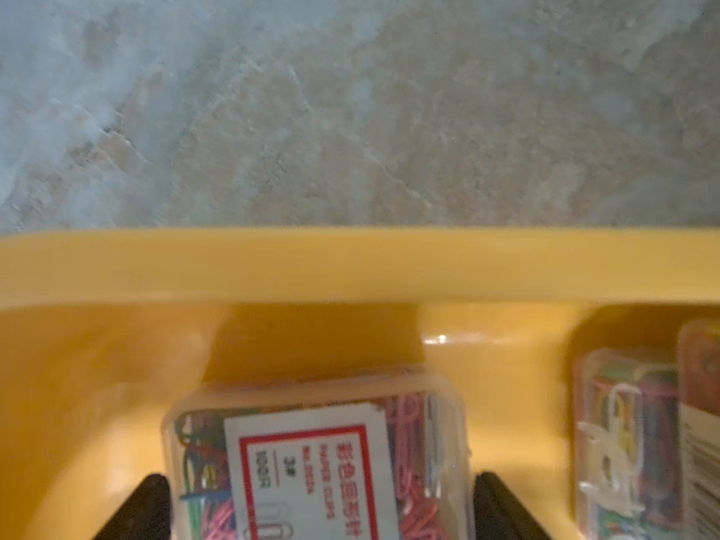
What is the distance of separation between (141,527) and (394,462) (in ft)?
0.167

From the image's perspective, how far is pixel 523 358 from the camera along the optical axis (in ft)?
0.392

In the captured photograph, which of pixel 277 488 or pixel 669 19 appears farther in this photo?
pixel 669 19

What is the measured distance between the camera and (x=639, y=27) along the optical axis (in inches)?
4.65

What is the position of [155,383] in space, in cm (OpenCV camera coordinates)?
(-5.5, 2.9, 10.9)

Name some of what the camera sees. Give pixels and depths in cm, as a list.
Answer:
- box (316,512): 9.3 cm

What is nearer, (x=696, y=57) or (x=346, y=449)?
(x=346, y=449)

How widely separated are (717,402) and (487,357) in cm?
4.6

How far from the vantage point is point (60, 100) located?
0.103m

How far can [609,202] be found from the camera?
121 millimetres

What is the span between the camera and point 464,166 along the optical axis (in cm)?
11.6

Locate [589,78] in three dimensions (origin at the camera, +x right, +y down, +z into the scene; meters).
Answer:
(0.061, -0.049, 0.118)

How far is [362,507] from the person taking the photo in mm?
93

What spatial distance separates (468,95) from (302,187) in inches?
1.98

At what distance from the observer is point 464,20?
113 millimetres

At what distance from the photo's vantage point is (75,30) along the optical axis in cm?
10.2

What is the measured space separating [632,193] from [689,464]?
0.207 feet
